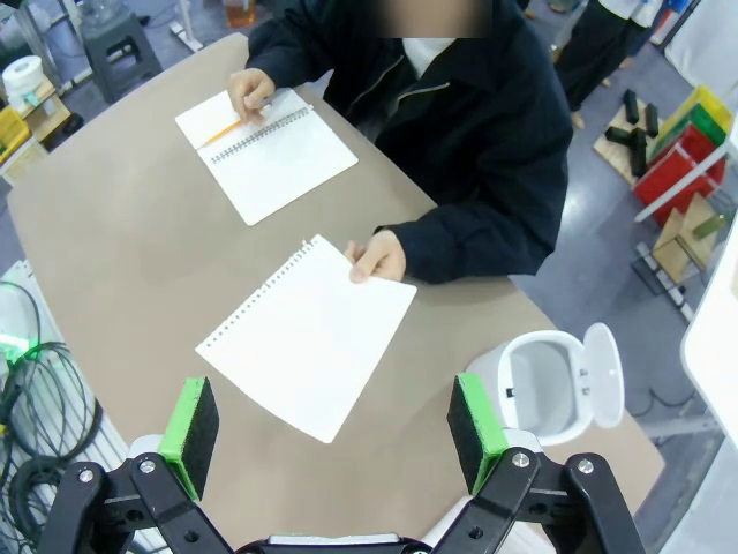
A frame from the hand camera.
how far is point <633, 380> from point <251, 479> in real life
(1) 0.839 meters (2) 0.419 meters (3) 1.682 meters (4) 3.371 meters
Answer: 3
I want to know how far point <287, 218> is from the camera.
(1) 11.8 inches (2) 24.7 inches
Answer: 2
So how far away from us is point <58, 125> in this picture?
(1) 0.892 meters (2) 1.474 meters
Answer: 2
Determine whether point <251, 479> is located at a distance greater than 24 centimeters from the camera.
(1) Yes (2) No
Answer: 1
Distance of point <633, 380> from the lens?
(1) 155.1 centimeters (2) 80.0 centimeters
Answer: 1
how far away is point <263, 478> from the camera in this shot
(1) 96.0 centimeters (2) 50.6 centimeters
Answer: 2
